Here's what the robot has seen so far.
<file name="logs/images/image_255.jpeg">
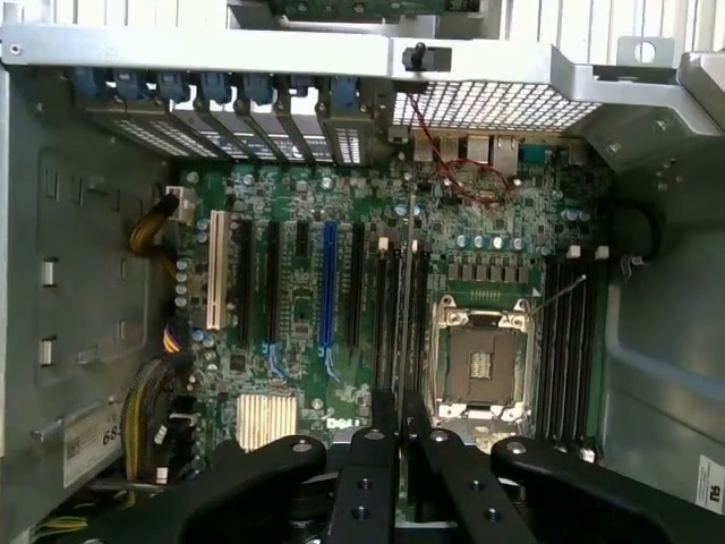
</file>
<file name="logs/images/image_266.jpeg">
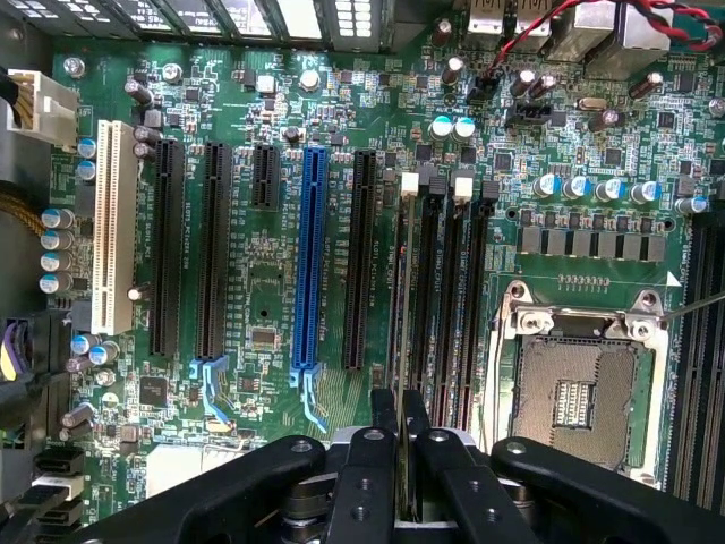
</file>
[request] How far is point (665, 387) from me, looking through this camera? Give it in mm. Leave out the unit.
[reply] 191
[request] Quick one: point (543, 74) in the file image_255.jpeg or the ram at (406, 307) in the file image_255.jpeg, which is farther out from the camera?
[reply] ram at (406, 307) in the file image_255.jpeg
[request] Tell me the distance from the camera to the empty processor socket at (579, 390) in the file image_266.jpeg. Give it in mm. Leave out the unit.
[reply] 190
